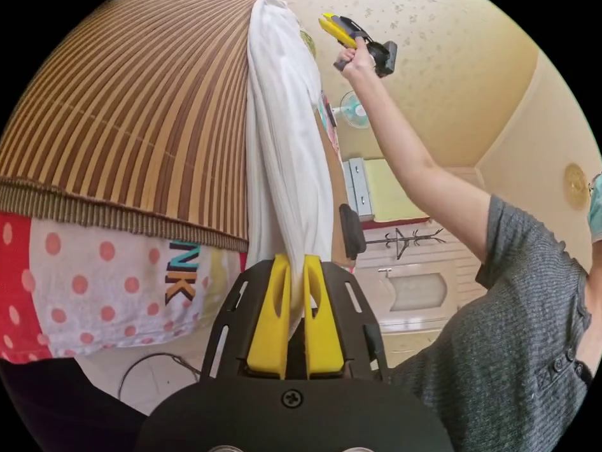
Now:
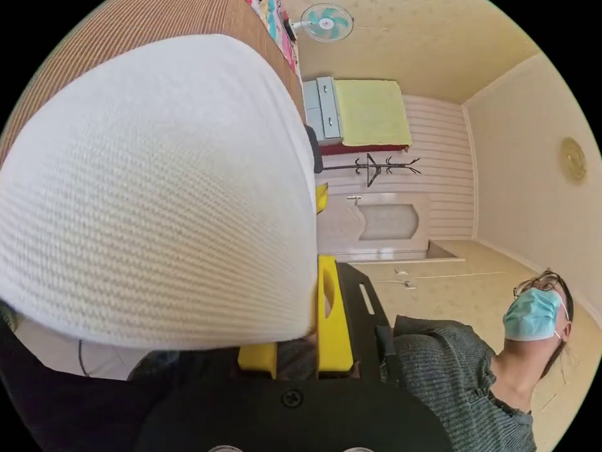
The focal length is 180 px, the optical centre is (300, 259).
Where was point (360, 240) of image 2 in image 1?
[391, 311]
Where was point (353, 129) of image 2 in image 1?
[382, 205]
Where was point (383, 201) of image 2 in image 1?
[412, 272]
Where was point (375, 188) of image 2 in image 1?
[404, 260]
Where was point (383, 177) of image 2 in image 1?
[411, 249]
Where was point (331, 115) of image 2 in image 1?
[363, 194]
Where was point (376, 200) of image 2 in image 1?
[405, 271]
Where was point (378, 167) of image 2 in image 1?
[406, 240]
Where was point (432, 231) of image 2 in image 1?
[460, 296]
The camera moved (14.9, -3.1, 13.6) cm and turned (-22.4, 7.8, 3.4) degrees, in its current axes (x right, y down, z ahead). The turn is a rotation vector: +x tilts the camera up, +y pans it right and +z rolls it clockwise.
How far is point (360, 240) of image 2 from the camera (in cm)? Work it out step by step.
In image 1: (391, 311)
Lens distortion: too large to triangulate
Depth ≈ 323.5 cm
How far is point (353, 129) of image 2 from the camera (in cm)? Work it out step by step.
In image 1: (382, 205)
Lens distortion: too large to triangulate
Depth ≈ 223.5 cm
